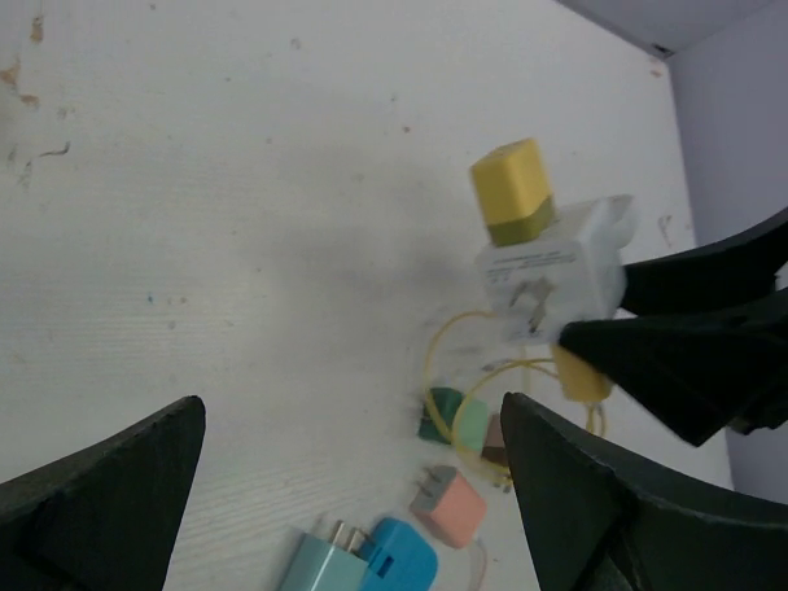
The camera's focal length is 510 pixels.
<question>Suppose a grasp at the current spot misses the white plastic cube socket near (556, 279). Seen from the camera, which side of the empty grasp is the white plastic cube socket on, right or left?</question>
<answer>Right</answer>
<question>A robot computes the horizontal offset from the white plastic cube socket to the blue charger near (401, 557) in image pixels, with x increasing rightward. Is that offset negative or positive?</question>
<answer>Negative</answer>
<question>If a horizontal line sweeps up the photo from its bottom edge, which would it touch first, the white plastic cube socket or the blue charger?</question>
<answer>The blue charger</answer>
